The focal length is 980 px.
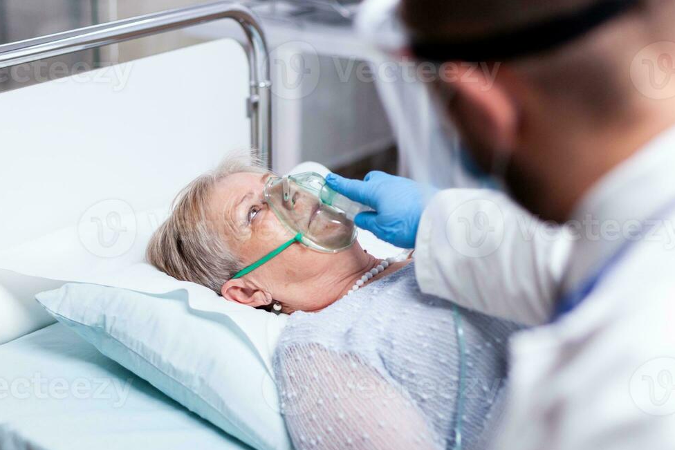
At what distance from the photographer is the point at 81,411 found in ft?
4.79

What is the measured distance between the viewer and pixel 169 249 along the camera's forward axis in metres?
1.73

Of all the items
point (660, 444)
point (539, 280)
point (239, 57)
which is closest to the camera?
point (660, 444)

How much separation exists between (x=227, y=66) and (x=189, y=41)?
1.35 metres

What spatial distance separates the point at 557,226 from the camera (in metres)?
0.81

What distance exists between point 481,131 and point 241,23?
1414 mm

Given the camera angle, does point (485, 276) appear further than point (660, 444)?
Yes

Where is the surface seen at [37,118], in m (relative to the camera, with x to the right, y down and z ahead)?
(-0.53, -0.19, 1.74)

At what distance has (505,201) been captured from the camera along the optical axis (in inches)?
51.7

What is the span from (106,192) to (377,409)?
0.88m

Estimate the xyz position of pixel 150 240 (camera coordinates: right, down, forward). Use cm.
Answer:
(-34, 3, 180)

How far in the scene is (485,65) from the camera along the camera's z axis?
28.4 inches

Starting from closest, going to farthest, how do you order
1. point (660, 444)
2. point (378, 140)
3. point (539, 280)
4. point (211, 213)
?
point (660, 444), point (539, 280), point (211, 213), point (378, 140)

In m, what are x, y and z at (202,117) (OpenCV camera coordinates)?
(-0.29, -0.23, 2.11)

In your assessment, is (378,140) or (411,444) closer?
(411,444)

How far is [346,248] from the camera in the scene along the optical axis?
165 centimetres

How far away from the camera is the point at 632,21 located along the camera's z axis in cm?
70

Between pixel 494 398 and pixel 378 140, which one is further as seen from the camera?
pixel 378 140

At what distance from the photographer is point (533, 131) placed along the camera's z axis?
740mm

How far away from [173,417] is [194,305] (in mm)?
174

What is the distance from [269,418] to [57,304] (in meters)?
0.44

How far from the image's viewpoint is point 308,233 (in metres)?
1.63

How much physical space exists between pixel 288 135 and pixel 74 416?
158cm
